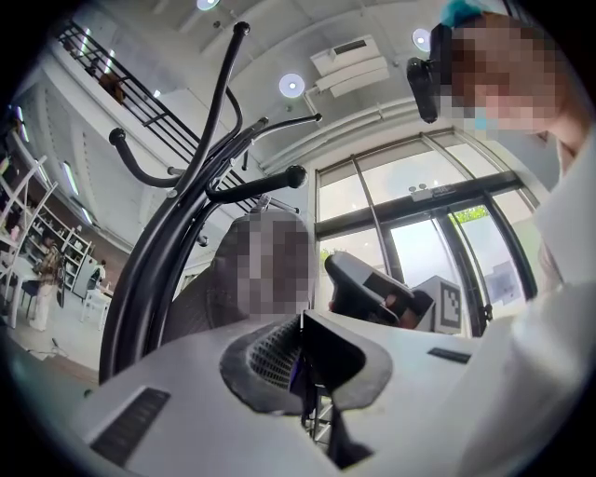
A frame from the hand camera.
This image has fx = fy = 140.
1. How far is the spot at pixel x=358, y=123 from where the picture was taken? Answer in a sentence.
It's about 2.37 m away.
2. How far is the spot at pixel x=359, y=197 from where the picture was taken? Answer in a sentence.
It's about 2.24 m away.
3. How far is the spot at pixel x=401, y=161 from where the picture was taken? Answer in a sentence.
It's about 2.17 m away.
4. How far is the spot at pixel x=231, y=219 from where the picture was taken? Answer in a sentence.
It's about 2.10 m away.
